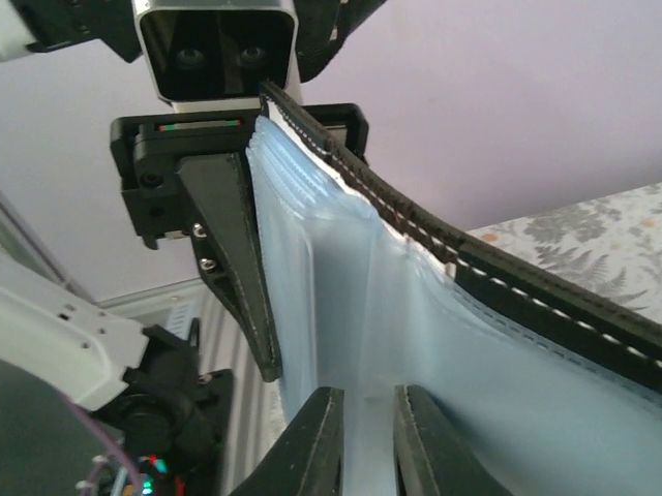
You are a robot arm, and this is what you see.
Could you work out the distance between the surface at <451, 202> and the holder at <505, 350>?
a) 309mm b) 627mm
b)
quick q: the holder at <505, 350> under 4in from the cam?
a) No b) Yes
b)
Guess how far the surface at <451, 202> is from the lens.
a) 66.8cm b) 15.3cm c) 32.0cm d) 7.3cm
a)
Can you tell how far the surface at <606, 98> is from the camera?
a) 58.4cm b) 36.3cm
a)
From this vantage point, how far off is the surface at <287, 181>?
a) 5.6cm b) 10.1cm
b)
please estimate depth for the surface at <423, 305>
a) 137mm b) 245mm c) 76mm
c)
